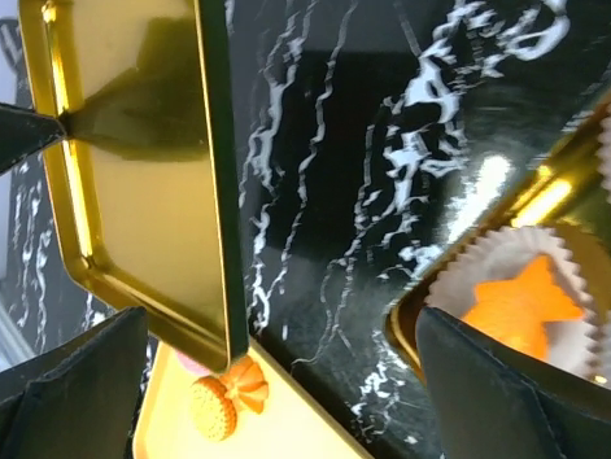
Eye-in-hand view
is the point at x=266, y=18 nearer to camera compared to the point at x=188, y=4 -> No.
is the point at x=551, y=202 nearer to camera compared to the point at x=359, y=117 -> Yes.
is the point at x=528, y=202 nearer to camera compared to the point at x=78, y=138 -> Yes.
Estimate the true distance between the point at x=204, y=306 and the point at x=188, y=4. -> 13.5 centimetres.
What's the spatial distance between the point at x=551, y=202 and the point at x=359, y=117? -> 11.2 centimetres.
